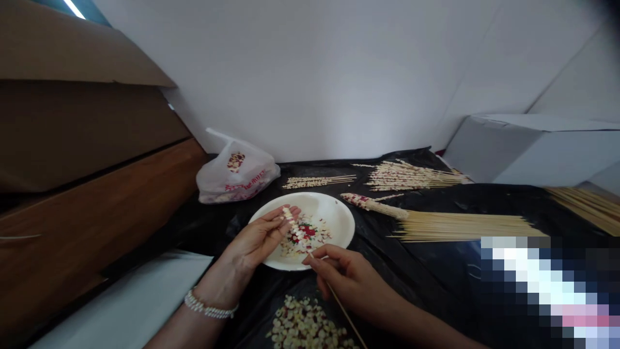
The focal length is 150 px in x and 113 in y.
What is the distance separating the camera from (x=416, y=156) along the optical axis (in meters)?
0.605

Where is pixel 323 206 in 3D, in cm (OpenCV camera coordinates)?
(1.9, 9.8, 38.1)

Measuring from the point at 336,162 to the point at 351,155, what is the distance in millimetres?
74

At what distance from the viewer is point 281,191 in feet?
1.677

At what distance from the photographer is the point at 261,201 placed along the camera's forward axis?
0.486 meters

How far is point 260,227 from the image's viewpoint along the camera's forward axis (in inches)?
9.69

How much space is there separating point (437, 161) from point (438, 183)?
0.499 feet

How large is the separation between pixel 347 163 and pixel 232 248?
21.05 inches

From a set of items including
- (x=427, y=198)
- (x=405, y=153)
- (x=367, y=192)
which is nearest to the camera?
(x=427, y=198)

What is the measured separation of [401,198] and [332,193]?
0.189m

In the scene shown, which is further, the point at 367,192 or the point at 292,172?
the point at 292,172

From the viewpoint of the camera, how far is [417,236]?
31.3 centimetres

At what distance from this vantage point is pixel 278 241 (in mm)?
254

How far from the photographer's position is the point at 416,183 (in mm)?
467

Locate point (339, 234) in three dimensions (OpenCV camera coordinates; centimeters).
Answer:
(5.0, 15.8, 31.0)

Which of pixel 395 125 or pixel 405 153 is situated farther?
pixel 405 153

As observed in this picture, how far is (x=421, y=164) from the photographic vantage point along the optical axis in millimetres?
592

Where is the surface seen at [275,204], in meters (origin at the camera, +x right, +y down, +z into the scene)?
(-0.098, 0.090, 0.370)

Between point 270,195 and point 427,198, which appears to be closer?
point 427,198

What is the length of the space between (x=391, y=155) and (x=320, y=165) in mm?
306

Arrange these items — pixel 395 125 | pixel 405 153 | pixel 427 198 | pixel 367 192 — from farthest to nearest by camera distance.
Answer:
pixel 405 153 → pixel 395 125 → pixel 367 192 → pixel 427 198

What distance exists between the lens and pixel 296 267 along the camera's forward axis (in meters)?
0.238

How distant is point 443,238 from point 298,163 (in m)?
0.542
